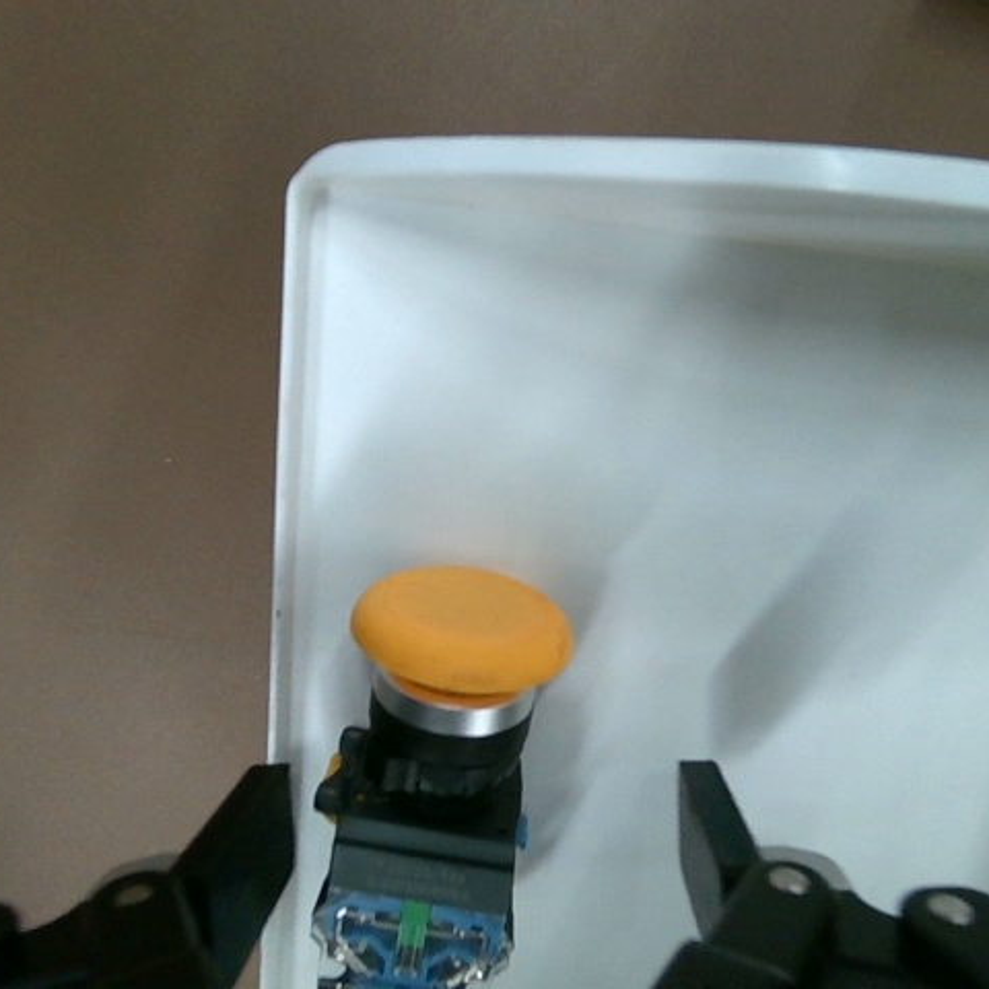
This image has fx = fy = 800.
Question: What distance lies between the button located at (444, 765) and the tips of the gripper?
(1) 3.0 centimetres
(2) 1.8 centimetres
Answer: (1) 3.0 centimetres

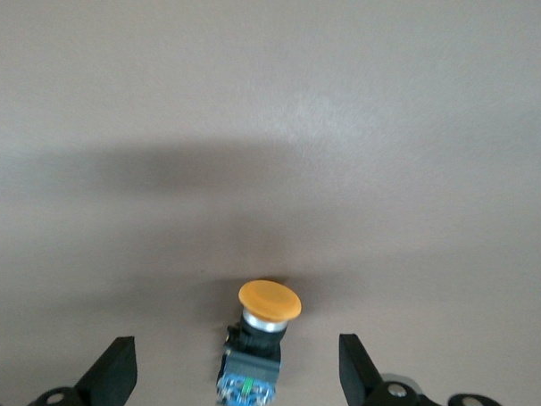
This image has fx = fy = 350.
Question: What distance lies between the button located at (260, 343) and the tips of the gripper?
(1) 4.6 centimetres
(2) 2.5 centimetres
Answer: (1) 4.6 centimetres

